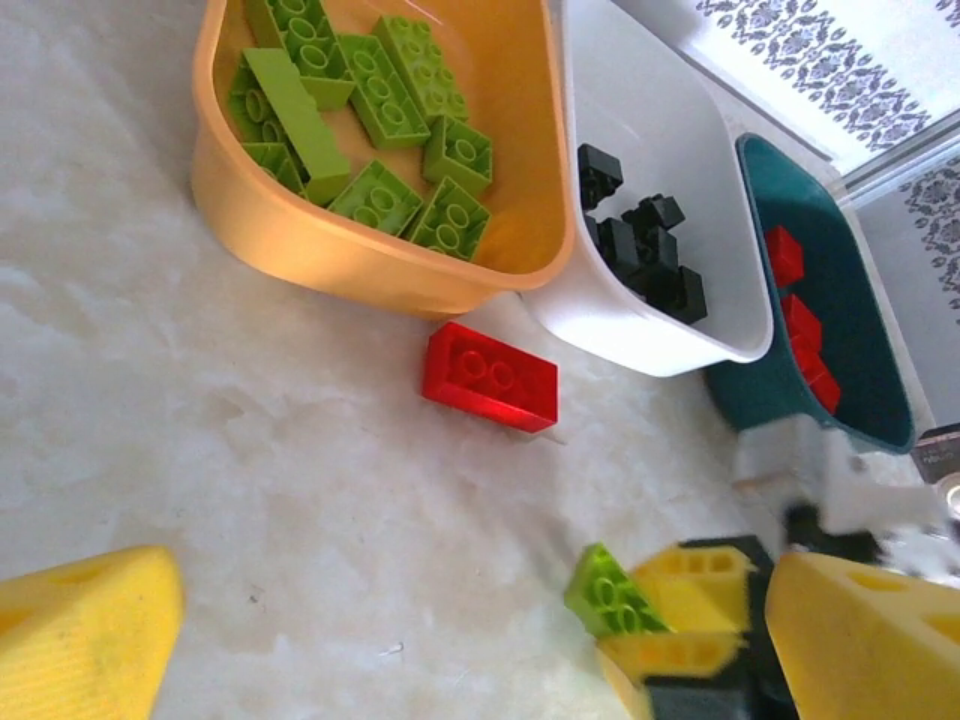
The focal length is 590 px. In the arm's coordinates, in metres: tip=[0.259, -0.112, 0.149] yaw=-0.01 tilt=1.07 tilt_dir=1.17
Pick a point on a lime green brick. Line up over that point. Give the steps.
Lime green brick: pixel (605, 599)
Where the gripper would land: (230, 627)
Error right in the picture ≈ 0.151 m
Error up in the picture ≈ 0.019 m
Picture right, in the arm's axes = (cos(yaw), sin(yaw)) = (cos(-0.01), sin(-0.01)) = (1.000, -0.010)
Picture up, in the arm's axes = (-sin(yaw), cos(yaw)) = (0.010, 1.000)
Move = error right · picture right + error up · picture up = 0.151 · (1.000, -0.010) + 0.019 · (0.010, 1.000) = (0.151, 0.017) m
New position = tip + move = (0.259, -0.112) + (0.151, 0.017) = (0.410, -0.095) m
Distance to move = √(0.151² + 0.017²) = 0.152 m
Lined up before the move (within 0.02 m)? 0.152 ≥ 0.02, so no
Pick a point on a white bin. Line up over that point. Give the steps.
White bin: pixel (638, 104)
Where the gripper would land: (230, 627)
Error right in the picture ≈ 0.215 m
Error up in the picture ≈ 0.371 m
Picture right, in the arm's axes = (cos(yaw), sin(yaw)) = (cos(-0.01), sin(-0.01)) = (1.000, -0.010)
Picture up, in the arm's axes = (-sin(yaw), cos(yaw)) = (0.010, 1.000)
Move = error right · picture right + error up · picture up = 0.215 · (1.000, -0.010) + 0.371 · (0.010, 1.000) = (0.219, 0.369) m
New position = tip + move = (0.259, -0.112) + (0.219, 0.369) = (0.478, 0.257) m
Distance to move = √(0.219² + 0.369²) = 0.429 m
Lined up before the move (within 0.02 m)? 0.429 ≥ 0.02, so no
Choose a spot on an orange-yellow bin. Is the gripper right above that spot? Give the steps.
Orange-yellow bin: pixel (495, 41)
Where the gripper would land: (230, 627)
Error right in the picture ≈ 0.080 m
Error up in the picture ≈ 0.326 m
Picture right, in the arm's axes = (cos(yaw), sin(yaw)) = (cos(-0.01), sin(-0.01)) = (1.000, -0.010)
Picture up, in the arm's axes = (-sin(yaw), cos(yaw)) = (0.010, 1.000)
Move = error right · picture right + error up · picture up = 0.080 · (1.000, -0.010) + 0.326 · (0.010, 1.000) = (0.083, 0.325) m
New position = tip + move = (0.259, -0.112) + (0.083, 0.325) = (0.342, 0.213) m
Distance to move = √(0.083² + 0.325²) = 0.335 m
Lined up (within 0.02 m)? 0.335 ≥ 0.02, so no
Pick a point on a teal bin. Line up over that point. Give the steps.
Teal bin: pixel (765, 390)
Where the gripper would land: (230, 627)
Error right in the picture ≈ 0.282 m
Error up in the picture ≈ 0.147 m
Picture right, in the arm's axes = (cos(yaw), sin(yaw)) = (cos(-0.01), sin(-0.01)) = (1.000, -0.010)
Picture up, in the arm's axes = (-sin(yaw), cos(yaw)) = (0.010, 1.000)
Move = error right · picture right + error up · picture up = 0.282 · (1.000, -0.010) + 0.147 · (0.010, 1.000) = (0.283, 0.144) m
New position = tip + move = (0.259, -0.112) + (0.283, 0.144) = (0.542, 0.032) m
Distance to move = √(0.283² + 0.144²) = 0.318 m
Lined up before the move (within 0.02 m)? 0.318 ≥ 0.02, so no
